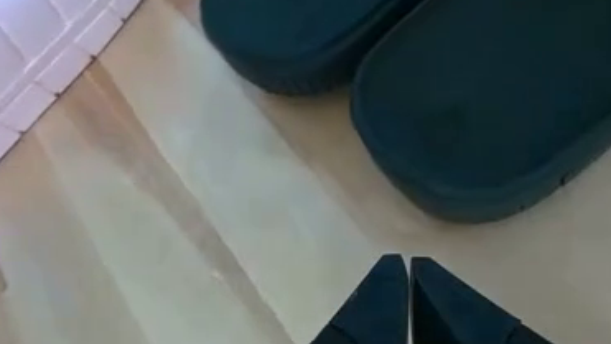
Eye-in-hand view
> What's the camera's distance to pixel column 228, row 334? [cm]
around 19.8 cm
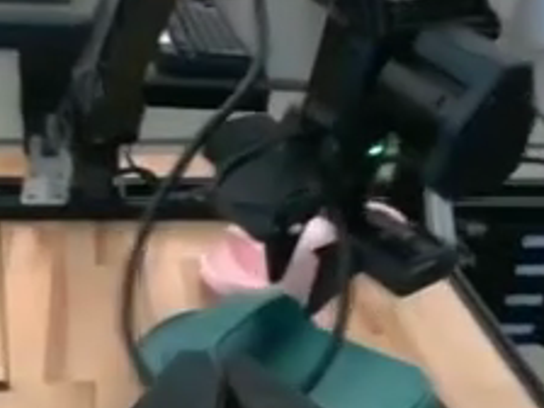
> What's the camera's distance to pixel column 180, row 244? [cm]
around 83.7 cm
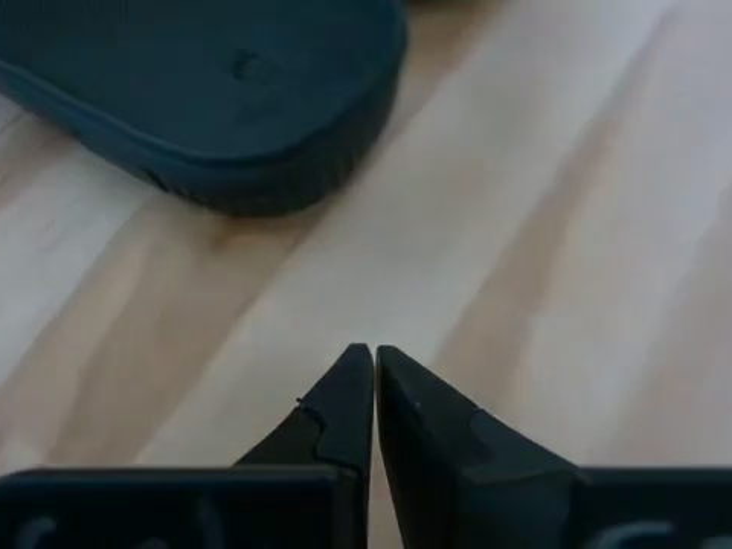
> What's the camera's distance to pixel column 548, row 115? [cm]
around 16.1 cm
